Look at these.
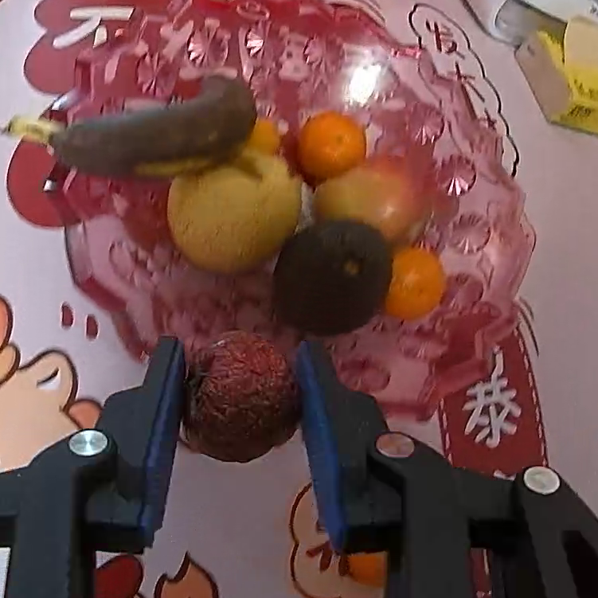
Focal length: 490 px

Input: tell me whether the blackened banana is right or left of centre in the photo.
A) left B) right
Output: A
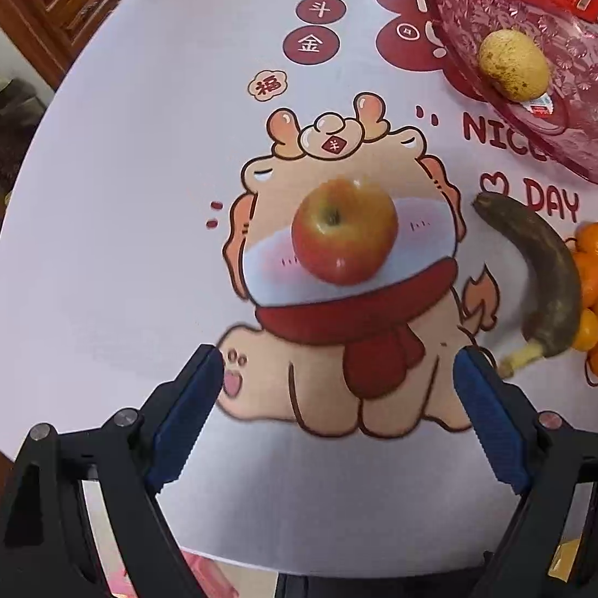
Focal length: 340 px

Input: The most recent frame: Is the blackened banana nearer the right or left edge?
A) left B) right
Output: B
